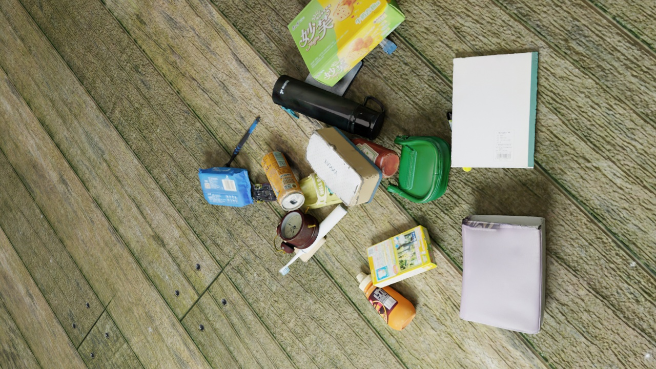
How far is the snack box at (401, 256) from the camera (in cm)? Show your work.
Edges: (369, 267), (431, 244)
True size ≈ 13.7 cm
Size in the image = √((431 - 369)² + (267 - 244)²) = 66 px
Focal length ≈ 470 px
Distance = focal length · true size / size in the image = 470 · 13.7 / 66 = 97.6 cm
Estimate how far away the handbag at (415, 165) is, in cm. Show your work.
Edges: (418, 135), (418, 203)
True size ≈ 13.4 cm
Size in the image = 203 - 135 = 68 px
Distance = focal length · true size / size in the image = 470 · 13.4 / 68 = 92.6 cm
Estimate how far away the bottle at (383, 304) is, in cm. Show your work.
Edges: (358, 273), (409, 323)
True size ≈ 15.4 cm
Size in the image = √((409 - 358)² + (323 - 273)²) = 71 px
Distance = focal length · true size / size in the image = 470 · 15.4 / 71 = 101.9 cm
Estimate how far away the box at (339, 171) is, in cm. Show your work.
Edges: (311, 135), (372, 197)
True size ≈ 17.4 cm
Size in the image = √((372 - 311)² + (197 - 135)²) = 87 px
Distance = focal length · true size / size in the image = 470 · 17.4 / 87 = 94.0 cm
